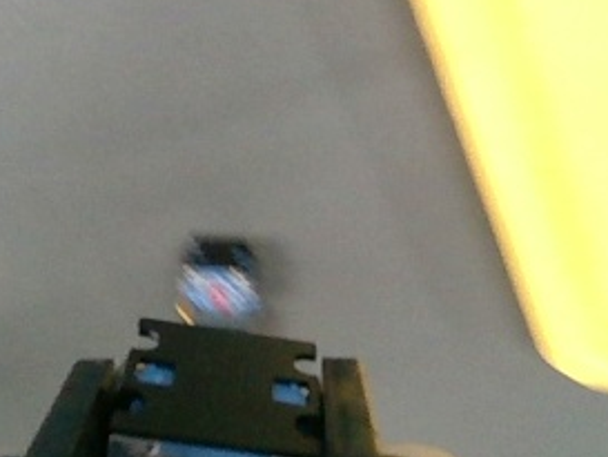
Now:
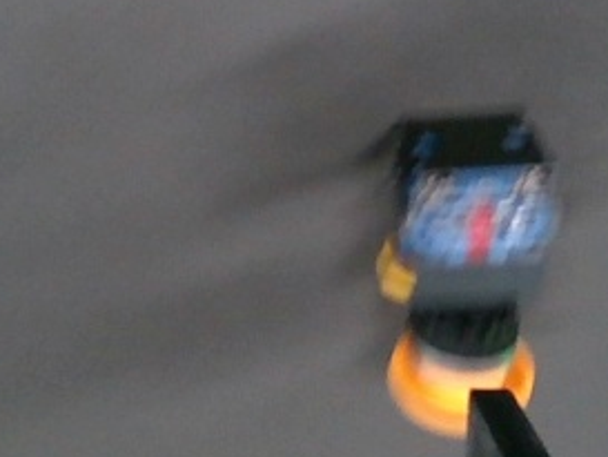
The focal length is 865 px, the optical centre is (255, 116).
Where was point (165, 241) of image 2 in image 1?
[78, 277]
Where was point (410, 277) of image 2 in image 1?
[187, 307]
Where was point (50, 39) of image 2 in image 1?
[23, 183]
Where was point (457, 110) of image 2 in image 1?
[213, 231]
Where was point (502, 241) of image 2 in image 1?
[221, 296]
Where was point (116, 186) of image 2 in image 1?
[54, 249]
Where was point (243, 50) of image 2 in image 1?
[110, 196]
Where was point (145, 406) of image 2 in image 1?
[71, 358]
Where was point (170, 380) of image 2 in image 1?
[82, 345]
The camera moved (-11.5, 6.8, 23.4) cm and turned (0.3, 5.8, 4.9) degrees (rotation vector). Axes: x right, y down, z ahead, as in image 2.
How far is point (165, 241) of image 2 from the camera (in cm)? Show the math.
Same point in image 1: (78, 277)
Lens distortion: small
Corrected for the turn = (78, 277) rotated by (-0.3, -5.8, -4.9) degrees = (0, 305)
Shift in x = 0 − 165 = -165 px
Pixels from centre = 0 − 255 = -255 px
Depth = (focal length × move right − pixels from centre × move ahead) / shift = (865 × (-11.5) − (-255) × 23.4) / (-165) = (-9947.5 − (-5967)) / (-165) = -3980.5 / (-165) = 24.1 cm
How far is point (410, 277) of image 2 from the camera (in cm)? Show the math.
Same point in image 1: (187, 307)
Lens distortion: small
Corrected for the turn = (187, 307) rotated by (-0.3, -5.8, -4.9) degrees = (115, 323)
Shift in x = 115 − 410 = -295 px
Pixels from centre = 115 − 255 = -140 px
Depth = (focal length × move right − pixels from centre × move ahead) / shift = (865 × (-11.5) − (-140) × 23.4) / (-295) = (-9947.5 − (-3276)) / (-295) = -6671.5 / (-295) = 22.6 cm
